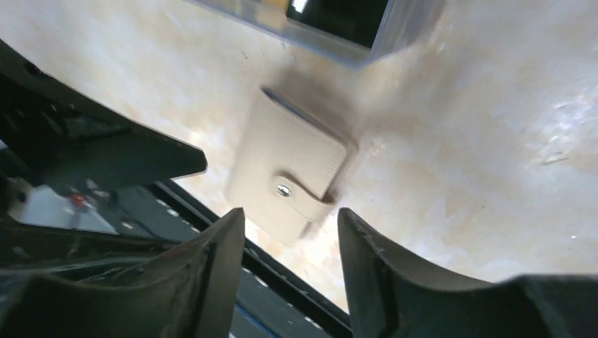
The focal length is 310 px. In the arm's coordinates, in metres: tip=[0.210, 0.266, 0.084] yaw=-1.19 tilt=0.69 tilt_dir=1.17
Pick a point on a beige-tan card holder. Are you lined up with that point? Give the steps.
Beige-tan card holder: pixel (291, 154)
Spot straight below the gripper: (338, 173)
Offset right in the image: about -0.036 m
Offset up in the image: about 0.005 m
Image right, in the arm's axes = (cos(yaw), sin(yaw)) = (cos(-1.19), sin(-1.19)) = (0.372, -0.928)
Image up, in the arm's axes = (-sin(yaw), cos(yaw)) = (0.928, 0.372)
Move = offset right * image right + offset up * image up = -0.036 * (0.372, -0.928) + 0.005 * (0.928, 0.372) = (-0.009, 0.035) m
Goal = tip + move = (0.210, 0.266) + (-0.009, 0.035) = (0.201, 0.301) m
Distance to move = sqrt((-0.009)^2 + 0.035^2) = 0.036 m
Lined up (within 0.02 m)? 0.036 >= 0.02, so no
